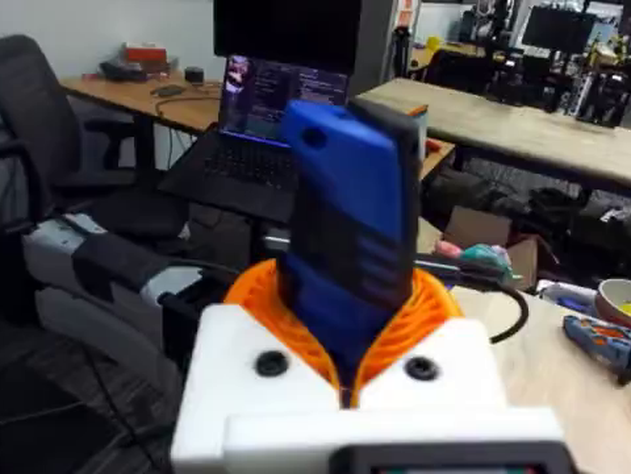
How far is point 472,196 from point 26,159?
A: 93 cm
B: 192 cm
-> B
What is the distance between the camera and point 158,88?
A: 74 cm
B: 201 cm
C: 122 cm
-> B
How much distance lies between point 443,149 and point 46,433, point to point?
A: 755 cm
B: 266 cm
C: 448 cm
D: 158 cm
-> D
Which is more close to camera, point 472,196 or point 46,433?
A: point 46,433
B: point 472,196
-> A
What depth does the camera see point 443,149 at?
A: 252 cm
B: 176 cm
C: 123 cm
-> B
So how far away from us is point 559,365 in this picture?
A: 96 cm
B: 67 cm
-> B
